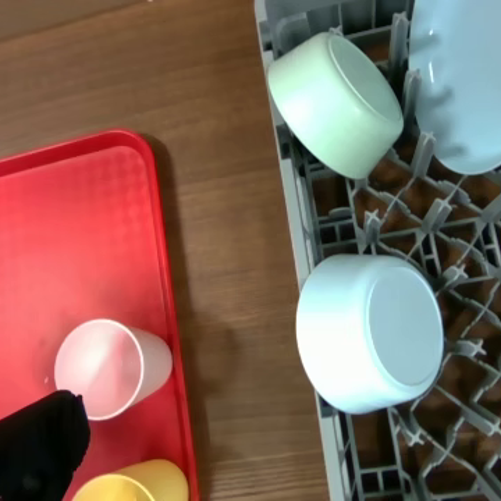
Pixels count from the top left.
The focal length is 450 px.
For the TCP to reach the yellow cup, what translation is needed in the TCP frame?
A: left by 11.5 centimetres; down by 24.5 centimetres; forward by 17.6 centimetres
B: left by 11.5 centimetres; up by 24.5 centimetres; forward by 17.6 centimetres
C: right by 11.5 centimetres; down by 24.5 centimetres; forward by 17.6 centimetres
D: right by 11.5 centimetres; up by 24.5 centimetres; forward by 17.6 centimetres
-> A
